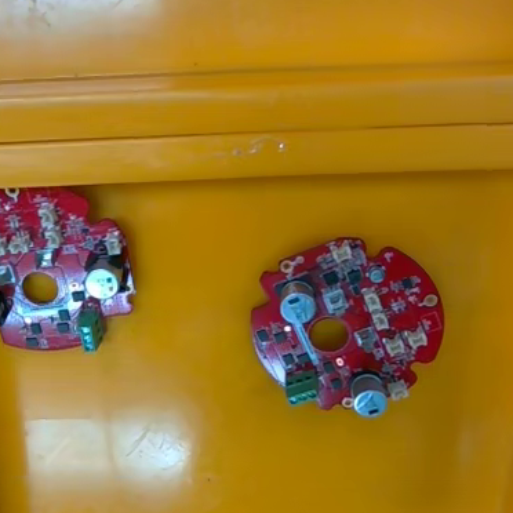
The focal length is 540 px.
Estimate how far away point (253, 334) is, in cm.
27.5
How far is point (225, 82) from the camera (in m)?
0.201
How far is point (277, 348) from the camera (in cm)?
27.6
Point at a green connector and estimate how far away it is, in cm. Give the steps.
Location: (295, 386)
Opposite edges: (286, 388), (317, 388)
Size in pixels = 317 − 286 = 31 px
Actual size ≈ 1.6 cm
Distance = focal length × actual size ÷ size in pixels = 540 × 1.6 ÷ 31 = 27.9 cm
